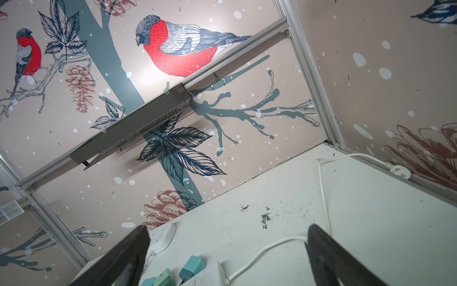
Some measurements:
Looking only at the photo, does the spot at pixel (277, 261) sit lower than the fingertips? Yes
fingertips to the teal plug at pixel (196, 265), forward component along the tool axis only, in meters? 0.143 meters
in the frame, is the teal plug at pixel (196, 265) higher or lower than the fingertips Lower
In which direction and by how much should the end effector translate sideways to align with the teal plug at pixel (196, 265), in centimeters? Left: 6.9 centimeters
